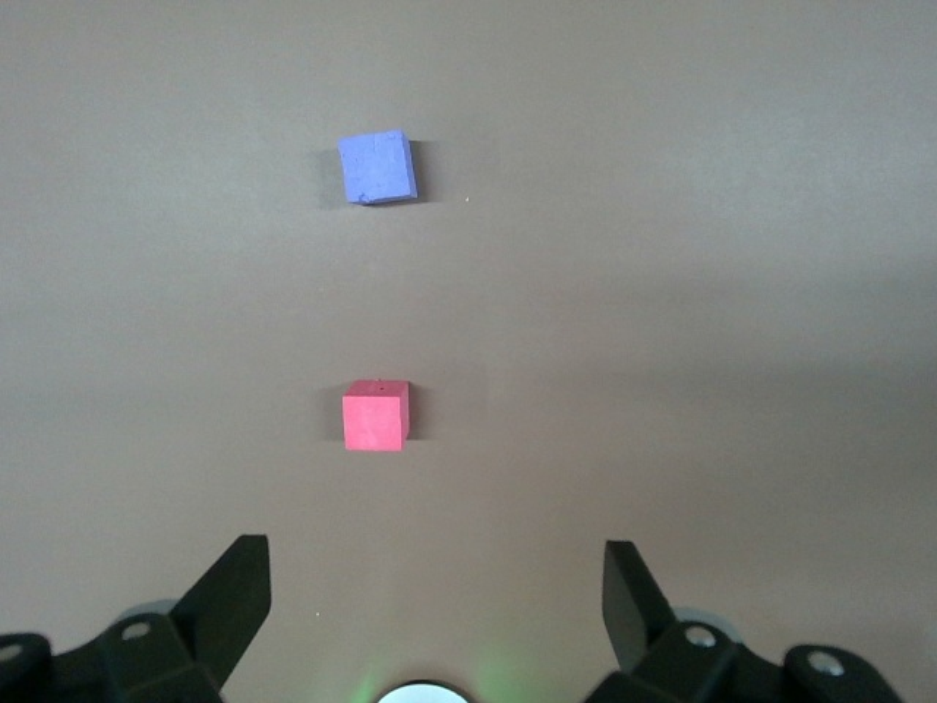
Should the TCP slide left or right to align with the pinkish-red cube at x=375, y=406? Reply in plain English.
Left, as far as I can tell.
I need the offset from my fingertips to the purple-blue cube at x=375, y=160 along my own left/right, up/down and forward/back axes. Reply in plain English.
Shift 3.2 inches left, 8.4 inches up and 15.1 inches forward.
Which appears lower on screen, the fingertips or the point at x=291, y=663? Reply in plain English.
The point at x=291, y=663 is lower in the photo.
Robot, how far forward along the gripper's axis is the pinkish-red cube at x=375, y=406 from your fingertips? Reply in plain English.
16.3 inches ahead.
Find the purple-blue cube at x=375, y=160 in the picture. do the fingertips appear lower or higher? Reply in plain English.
In the picture, the fingertips appear lower than the purple-blue cube at x=375, y=160.
